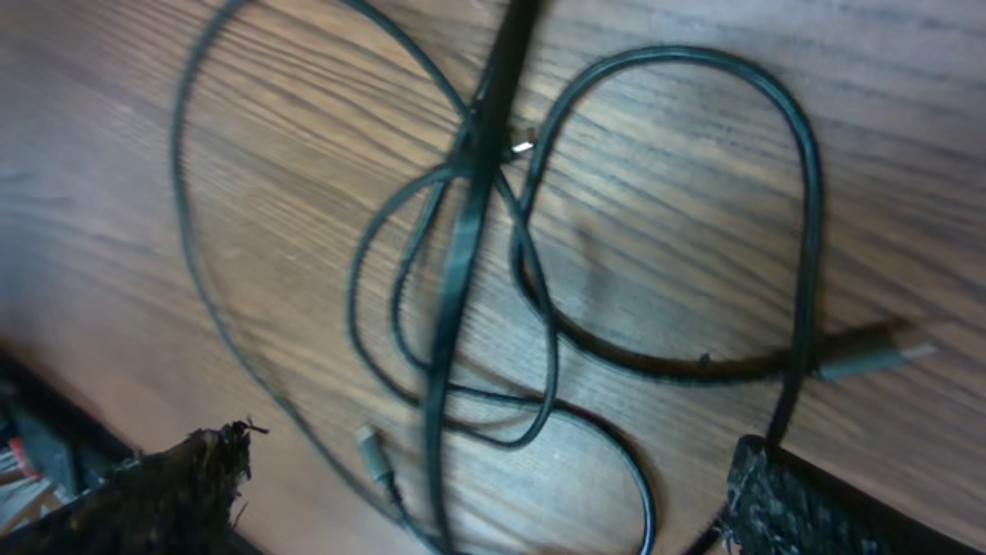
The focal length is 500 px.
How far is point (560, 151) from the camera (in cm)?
17.4
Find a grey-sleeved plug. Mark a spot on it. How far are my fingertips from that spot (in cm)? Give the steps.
Where the fingertips would meet: pixel (487, 458), depth: about 9.5 cm
Grey-sleeved plug: pixel (367, 437), depth: about 26.6 cm
Ahead = object depth - fingertip depth = 26.6 - 9.5 = 17.1 cm
Right of the fingertips: about -6.5 cm
Down from the fingertips: about 5.2 cm
Distance = sqrt(ahead^2 + right^2 + down^2) = sqrt(17.1^2 + (-6.5)^2 + 5.2^2) = 19.0 cm
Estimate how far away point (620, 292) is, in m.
0.181
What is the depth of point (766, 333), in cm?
16.4
